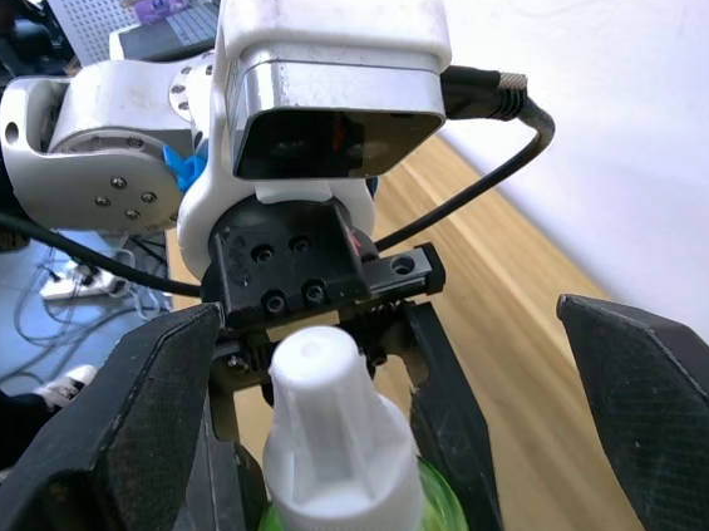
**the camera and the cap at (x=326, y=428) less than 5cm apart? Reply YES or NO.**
NO.

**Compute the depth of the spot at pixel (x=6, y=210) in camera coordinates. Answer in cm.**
Somewhere near 19.3cm.

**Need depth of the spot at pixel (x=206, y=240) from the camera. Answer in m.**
Around 0.161m.

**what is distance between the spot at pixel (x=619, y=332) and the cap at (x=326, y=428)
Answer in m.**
I get 0.053m.

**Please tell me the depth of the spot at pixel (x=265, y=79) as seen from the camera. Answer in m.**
0.087m from the camera.

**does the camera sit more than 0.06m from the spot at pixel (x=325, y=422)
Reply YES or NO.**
YES.

